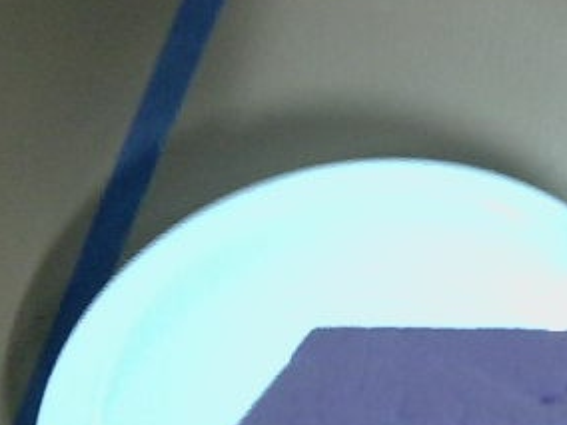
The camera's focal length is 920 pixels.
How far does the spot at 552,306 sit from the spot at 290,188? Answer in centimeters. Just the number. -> 9.3
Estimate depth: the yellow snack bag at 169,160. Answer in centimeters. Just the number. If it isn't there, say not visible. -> not visible
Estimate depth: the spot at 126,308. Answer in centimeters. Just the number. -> 27.9
